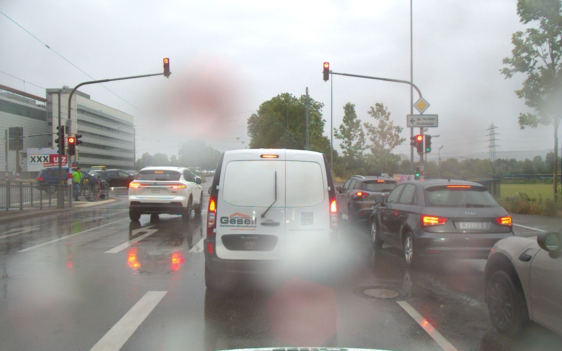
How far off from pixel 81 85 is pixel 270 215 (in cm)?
2002

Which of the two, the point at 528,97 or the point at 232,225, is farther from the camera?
the point at 528,97

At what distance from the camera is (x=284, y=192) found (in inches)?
227

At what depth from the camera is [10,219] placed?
46.7 ft

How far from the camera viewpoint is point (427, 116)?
912 inches

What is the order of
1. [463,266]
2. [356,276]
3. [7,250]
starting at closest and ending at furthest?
[356,276], [463,266], [7,250]

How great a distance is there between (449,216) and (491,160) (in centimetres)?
1671

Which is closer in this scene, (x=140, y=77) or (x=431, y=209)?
(x=431, y=209)

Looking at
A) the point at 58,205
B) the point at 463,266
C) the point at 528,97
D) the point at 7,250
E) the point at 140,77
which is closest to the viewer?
the point at 463,266

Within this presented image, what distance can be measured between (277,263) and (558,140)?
14.9 m

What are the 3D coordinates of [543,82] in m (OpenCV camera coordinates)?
(9.22, -3.08, 16.91)

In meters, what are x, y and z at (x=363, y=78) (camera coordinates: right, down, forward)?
(3.89, -4.47, 23.44)

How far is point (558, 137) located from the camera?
16.7 m

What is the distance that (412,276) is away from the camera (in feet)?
25.0

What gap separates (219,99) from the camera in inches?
221

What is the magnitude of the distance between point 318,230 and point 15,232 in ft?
44.6

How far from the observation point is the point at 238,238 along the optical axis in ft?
18.8

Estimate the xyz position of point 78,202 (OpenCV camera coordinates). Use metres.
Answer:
(-9.87, 1.36, 22.48)

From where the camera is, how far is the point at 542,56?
17081 mm

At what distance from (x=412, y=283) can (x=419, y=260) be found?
1.17ft

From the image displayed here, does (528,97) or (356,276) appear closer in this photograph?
(356,276)

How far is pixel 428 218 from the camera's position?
7.39m

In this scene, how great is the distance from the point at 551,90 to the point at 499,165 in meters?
6.25
